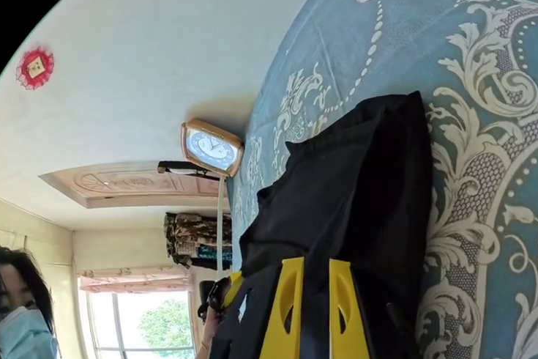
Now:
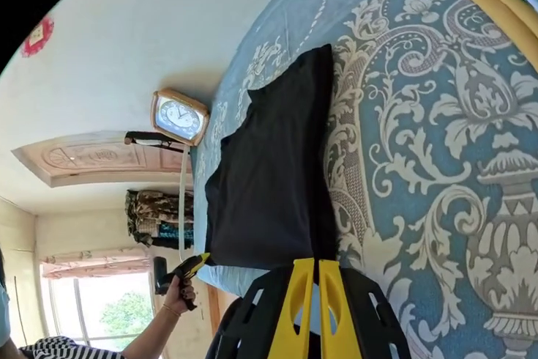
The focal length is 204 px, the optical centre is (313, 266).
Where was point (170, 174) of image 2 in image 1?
[208, 198]
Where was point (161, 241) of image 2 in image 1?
[200, 261]
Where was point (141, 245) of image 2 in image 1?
[181, 266]
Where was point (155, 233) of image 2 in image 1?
[194, 254]
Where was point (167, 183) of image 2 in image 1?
[206, 207]
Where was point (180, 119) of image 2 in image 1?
[213, 150]
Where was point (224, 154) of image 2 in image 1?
[262, 206]
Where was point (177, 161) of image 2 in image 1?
[214, 187]
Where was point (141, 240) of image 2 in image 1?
[180, 262]
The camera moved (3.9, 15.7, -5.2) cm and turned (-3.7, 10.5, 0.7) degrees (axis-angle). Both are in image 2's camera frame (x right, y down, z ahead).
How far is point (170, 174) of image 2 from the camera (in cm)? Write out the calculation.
In image 1: (208, 198)
Lens distortion: too large to triangulate
Depth ≈ 191.0 cm
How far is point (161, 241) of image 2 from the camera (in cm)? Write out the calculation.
In image 1: (200, 261)
Lens distortion: too large to triangulate
Depth ≈ 246.6 cm
